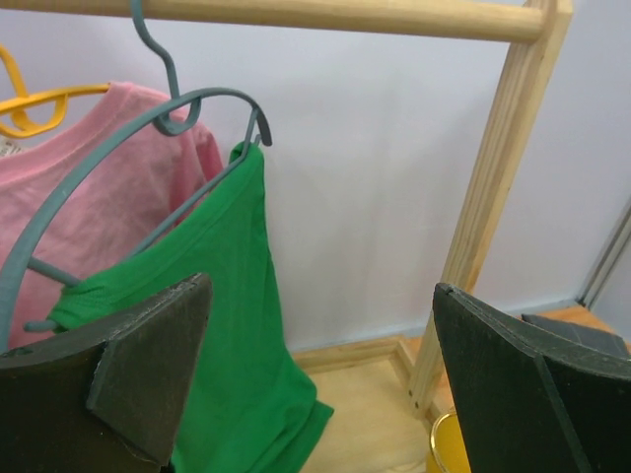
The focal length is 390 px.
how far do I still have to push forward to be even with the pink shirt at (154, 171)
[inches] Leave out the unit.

8.9

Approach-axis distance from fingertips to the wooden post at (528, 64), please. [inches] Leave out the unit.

10.6

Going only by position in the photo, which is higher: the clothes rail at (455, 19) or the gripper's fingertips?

the clothes rail at (455, 19)

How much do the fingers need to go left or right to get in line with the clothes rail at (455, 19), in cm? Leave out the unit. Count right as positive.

+10.2

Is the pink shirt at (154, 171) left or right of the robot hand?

left

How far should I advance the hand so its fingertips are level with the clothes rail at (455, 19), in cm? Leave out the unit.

25.2

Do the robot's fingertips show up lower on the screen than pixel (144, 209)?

yep

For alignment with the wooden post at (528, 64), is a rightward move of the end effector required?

yep

